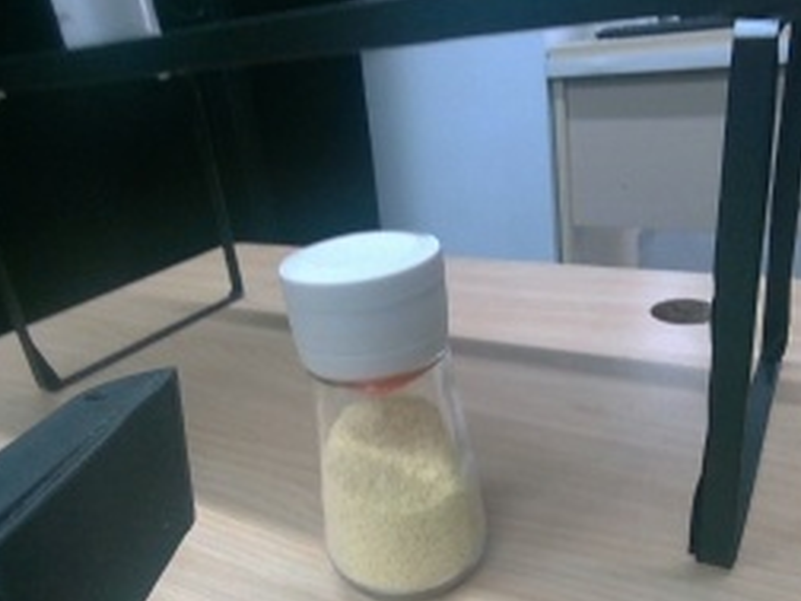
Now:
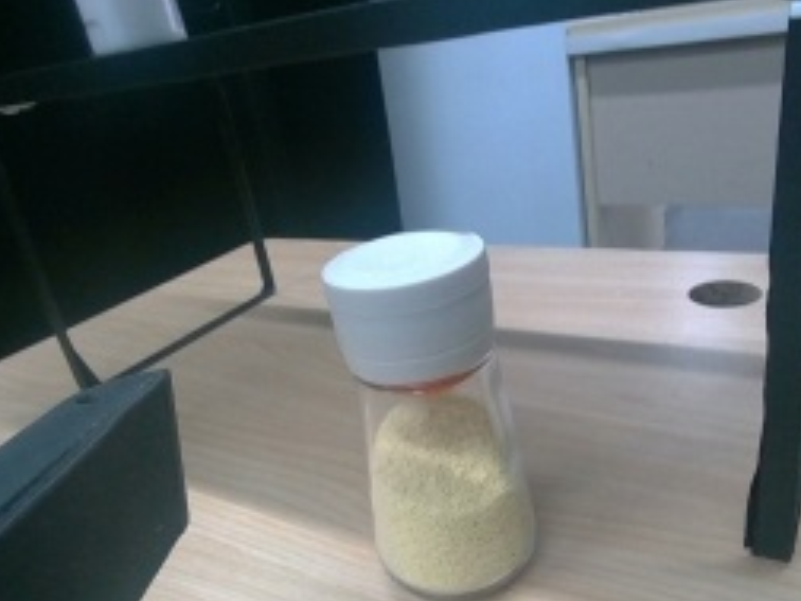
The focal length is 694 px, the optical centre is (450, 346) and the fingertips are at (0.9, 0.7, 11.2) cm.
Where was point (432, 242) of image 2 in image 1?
[389, 242]
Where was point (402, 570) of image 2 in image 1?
[350, 568]
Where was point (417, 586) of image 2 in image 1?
[365, 585]
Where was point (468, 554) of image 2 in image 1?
[417, 553]
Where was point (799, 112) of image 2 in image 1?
[744, 128]
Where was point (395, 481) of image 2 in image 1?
[346, 478]
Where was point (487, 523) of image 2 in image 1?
[436, 522]
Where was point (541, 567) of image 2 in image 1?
[490, 569]
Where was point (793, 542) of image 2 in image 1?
[736, 549]
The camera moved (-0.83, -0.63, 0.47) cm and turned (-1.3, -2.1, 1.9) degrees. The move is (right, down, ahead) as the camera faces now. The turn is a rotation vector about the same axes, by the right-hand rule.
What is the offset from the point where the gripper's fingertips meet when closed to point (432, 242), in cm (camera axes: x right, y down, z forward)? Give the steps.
Match in image 1: (389, 242)
Lens distortion: small
Corrected for the turn = (389, 242) rotated by (1.3, 2.1, -1.9) degrees = (411, 228)
Shift in x = 411 - 432 = -21 px
Pixels from centre = 411 - 450 = -39 px
Depth = (focal length * move right - pixels from centre * move ahead) / shift = (694 * (-0.83) - (-39) * 0.47) / (-21) = (-576.02 - (-18.33)) / (-21) = -557.69 / (-21) = 26.6 cm
Right of the camera = (x - centre x) * depth / focal length = (432 - 450) * 26.6 / 694 = -0.7 cm
Down from the camera = (y - centre y) * depth / focal length = (242 - 346) * 26.6 / 694 = -4.0 cm
Offset = (right, down, depth) - fingertips = (-0.7, -4.0, 26.6) - (0.9, 0.7, 11.2) = (-1.6, -4.7, 15.4) cm
Between the fingers? no
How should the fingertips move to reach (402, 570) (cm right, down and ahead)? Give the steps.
Match in image 1: (350, 568)
Lens distortion: small, but the point shifts too little to triangulate reliably
Depth by eye ≈ 31.4 cm
Right of the camera = (x - centre x) * depth / focal length = (402 - 450) * 31.4 / 694 = -2.2 cm
Down from the camera = (y - centre y) * depth / focal length = (570 - 346) * 31.4 / 694 = 10.1 cm
Offset = (right, down, depth) - fingertips = (-2.2, 10.1, 31.4) - (0.9, 0.7, 11.2) = (-3.1, 9.4, 20.2) cm
Between the fingers? no
